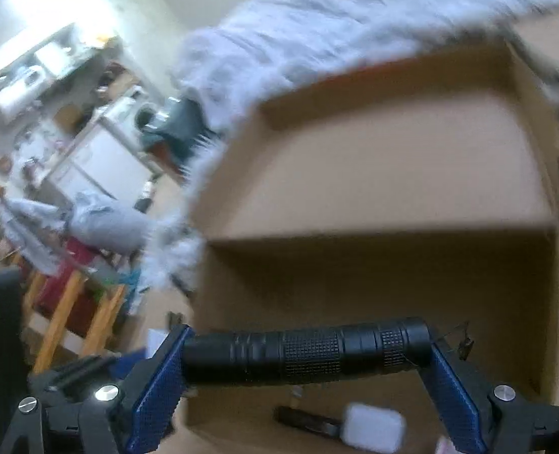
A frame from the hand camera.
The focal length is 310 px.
Straight-line distance, the point at 141,48 to the point at 298,199, in inches? Reply in plain English. Answer: About 136.1 inches.
What depth does the camera see the point at 303,47 at, in inches? Reply in plain English. Answer: Somewhere near 29.3 inches.
For the point at 500,356 and the point at 141,48, which is farther from the camera? Reply in plain English. Answer: It would be the point at 141,48.
